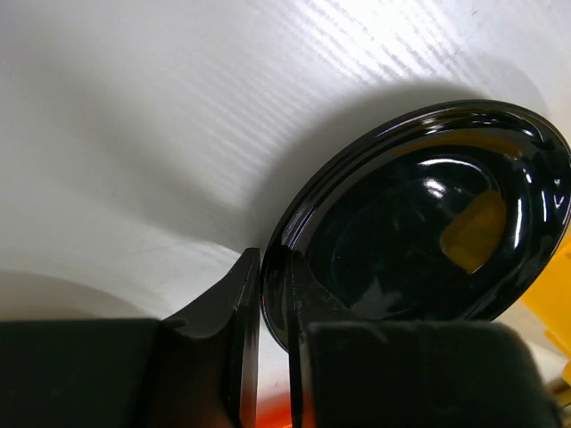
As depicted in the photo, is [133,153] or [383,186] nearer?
[133,153]

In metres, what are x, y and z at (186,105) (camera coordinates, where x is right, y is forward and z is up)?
(-0.033, 0.113, 0.037)

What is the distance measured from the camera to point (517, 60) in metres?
0.131

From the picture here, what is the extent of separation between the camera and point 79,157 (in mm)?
114

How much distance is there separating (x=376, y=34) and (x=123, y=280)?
0.438ft

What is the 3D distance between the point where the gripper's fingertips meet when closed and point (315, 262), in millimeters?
19

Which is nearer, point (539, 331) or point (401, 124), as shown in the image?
point (401, 124)

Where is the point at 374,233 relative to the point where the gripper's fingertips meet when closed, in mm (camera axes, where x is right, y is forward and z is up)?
(44, 6, 10)

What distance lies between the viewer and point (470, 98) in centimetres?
13.5

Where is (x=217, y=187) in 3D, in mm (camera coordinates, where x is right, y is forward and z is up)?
(-27, 131, 12)

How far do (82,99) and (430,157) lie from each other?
0.127 m

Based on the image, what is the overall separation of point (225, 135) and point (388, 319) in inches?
5.05

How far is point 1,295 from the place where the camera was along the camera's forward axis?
0.134 metres

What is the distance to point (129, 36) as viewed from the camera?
0.324ft

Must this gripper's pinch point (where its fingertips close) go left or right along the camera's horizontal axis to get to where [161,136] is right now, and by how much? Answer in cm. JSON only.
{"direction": "left", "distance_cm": 3.7}

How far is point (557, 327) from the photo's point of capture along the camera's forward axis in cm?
18.5

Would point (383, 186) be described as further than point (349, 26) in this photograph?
Yes

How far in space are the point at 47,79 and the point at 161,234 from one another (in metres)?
0.063

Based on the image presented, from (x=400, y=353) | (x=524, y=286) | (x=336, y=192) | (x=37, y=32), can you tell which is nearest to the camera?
(x=400, y=353)

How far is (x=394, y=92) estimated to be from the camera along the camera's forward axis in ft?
0.415

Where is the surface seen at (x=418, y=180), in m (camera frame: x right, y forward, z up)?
(0.055, 0.147, 0.016)

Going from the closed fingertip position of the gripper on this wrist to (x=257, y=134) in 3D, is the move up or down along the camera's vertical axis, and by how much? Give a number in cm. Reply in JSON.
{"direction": "up", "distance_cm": 4.6}

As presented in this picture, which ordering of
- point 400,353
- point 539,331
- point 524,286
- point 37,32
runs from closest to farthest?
point 400,353
point 37,32
point 524,286
point 539,331

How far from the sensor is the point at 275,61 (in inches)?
4.40

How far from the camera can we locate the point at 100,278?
14.1cm

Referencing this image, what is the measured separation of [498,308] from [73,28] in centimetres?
22.1

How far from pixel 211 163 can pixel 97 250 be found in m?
0.056
